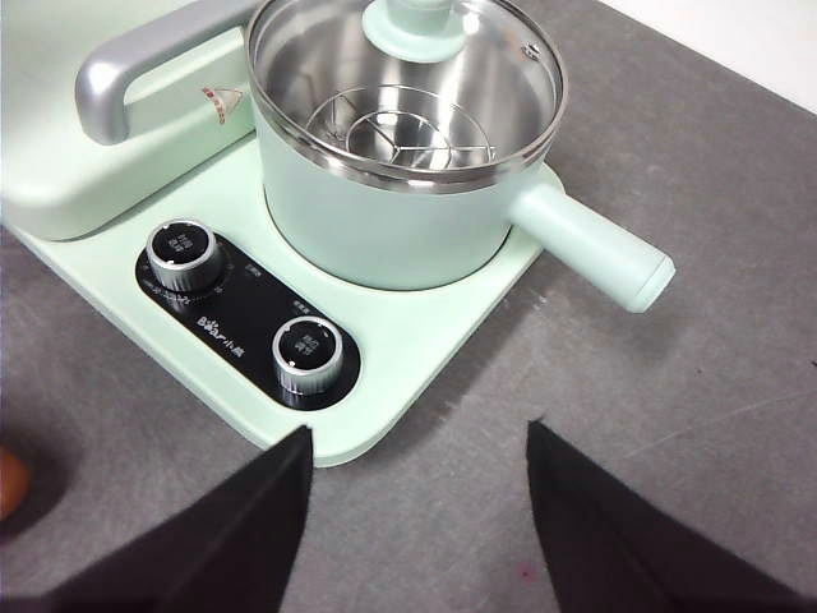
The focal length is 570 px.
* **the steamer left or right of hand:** left
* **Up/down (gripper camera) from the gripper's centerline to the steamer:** up
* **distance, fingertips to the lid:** 10.7 in
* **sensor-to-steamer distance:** 10.4 in
